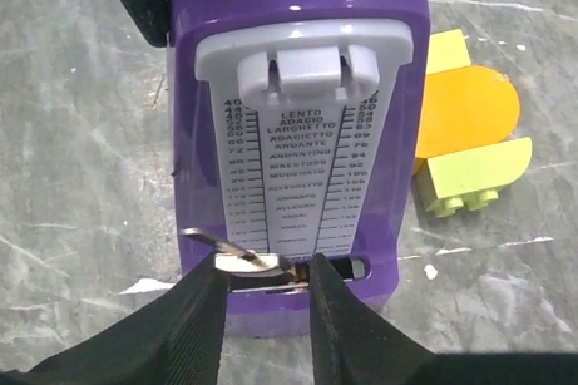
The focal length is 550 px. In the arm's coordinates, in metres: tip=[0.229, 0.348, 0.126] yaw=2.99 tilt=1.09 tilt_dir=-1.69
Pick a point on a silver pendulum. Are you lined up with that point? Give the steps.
Silver pendulum: pixel (246, 262)
Spot straight below the gripper: (264, 265)
Error right in the image ≈ -0.004 m
Error up in the image ≈ 0.001 m
Image right, in the arm's axes = (cos(yaw), sin(yaw)) = (cos(2.99), sin(2.99)) = (-0.989, 0.151)
Image up, in the arm's axes = (-sin(yaw), cos(yaw)) = (-0.151, -0.989)
Move = error right × image right + error up × image up = -0.004 × (-0.989, 0.151) + 0.001 × (-0.151, -0.989) = (0.004, -0.002) m
New position = tip + move = (0.229, 0.348) + (0.004, -0.002) = (0.233, 0.346) m
Distance to move = √(0.004² + (-0.002)²) = 0.004 m
Lined up (within 0.02 m)? 0.004 < 0.02, so yes
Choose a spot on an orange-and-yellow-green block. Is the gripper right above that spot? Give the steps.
Orange-and-yellow-green block: pixel (465, 137)
Spot straight below the gripper: (264, 265)
Error right in the image ≈ 0.080 m
Error up in the image ≈ 0.066 m
Image right, in the arm's axes = (cos(yaw), sin(yaw)) = (cos(2.99), sin(2.99)) = (-0.989, 0.151)
Image up, in the arm's axes = (-sin(yaw), cos(yaw)) = (-0.151, -0.989)
Move = error right × image right + error up × image up = 0.080 × (-0.989, 0.151) + 0.066 × (-0.151, -0.989) = (-0.089, -0.053) m
New position = tip + move = (0.229, 0.348) + (-0.089, -0.053) = (0.140, 0.295) m
Distance to move = √((-0.089)² + (-0.053)²) = 0.104 m
Lined up (within 0.02 m)? 0.104 ≥ 0.02, so no
